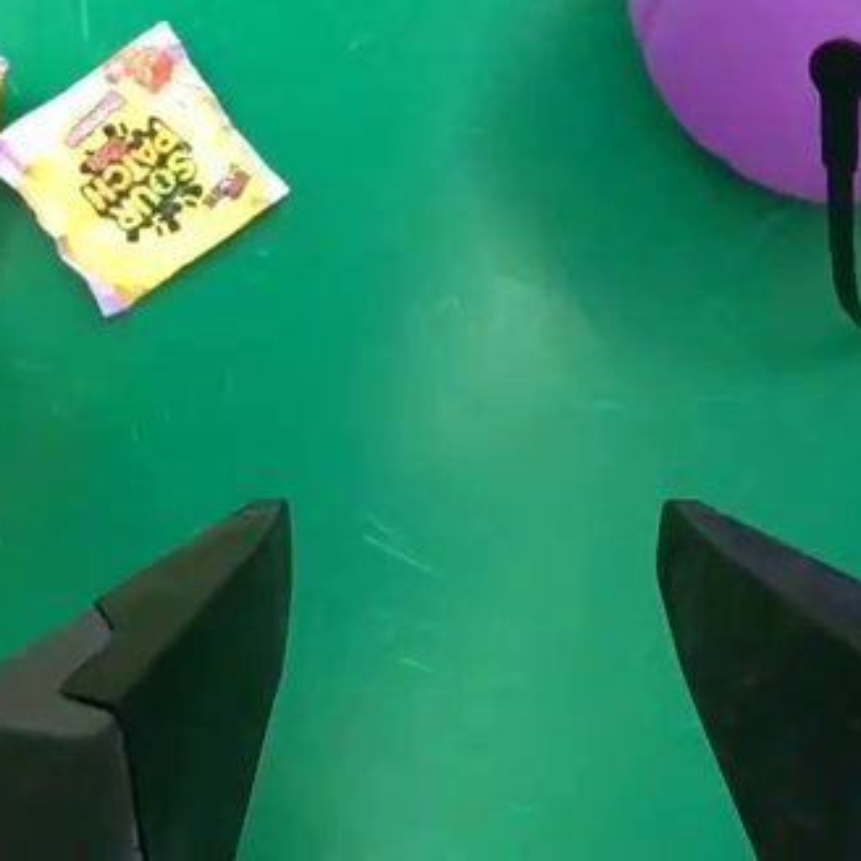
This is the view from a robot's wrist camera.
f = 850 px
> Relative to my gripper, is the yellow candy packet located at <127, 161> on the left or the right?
Left.
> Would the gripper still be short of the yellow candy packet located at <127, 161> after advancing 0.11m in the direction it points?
Yes.
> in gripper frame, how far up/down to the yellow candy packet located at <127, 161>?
Up 0.031m.
